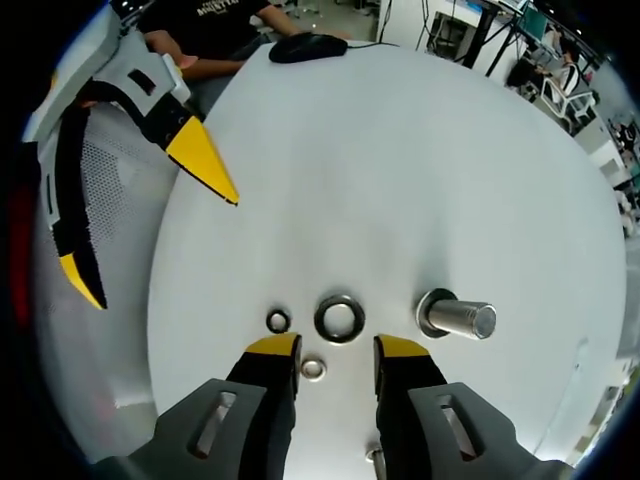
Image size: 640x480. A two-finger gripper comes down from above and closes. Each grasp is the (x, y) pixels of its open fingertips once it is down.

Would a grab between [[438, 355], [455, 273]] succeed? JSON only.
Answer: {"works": true}

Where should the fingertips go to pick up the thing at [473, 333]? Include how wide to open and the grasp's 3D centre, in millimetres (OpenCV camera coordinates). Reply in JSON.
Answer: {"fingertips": [[416, 345], [484, 288]], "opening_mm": 58, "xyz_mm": [74, 43, 104]}

